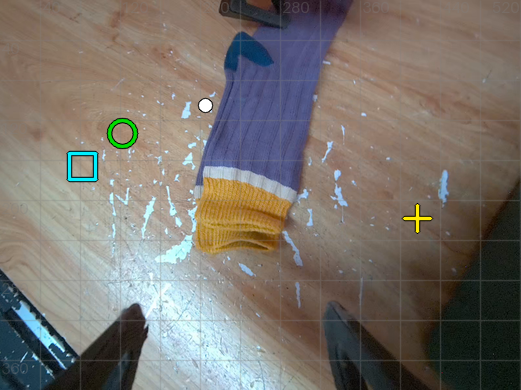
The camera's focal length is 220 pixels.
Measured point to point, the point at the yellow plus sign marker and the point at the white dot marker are 0.22 metres apart.
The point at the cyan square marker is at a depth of 0.21 metres.
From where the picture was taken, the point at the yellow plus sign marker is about 0.21 metres away.
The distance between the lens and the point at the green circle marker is 0.22 metres.
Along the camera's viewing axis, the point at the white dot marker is 0.23 metres out.
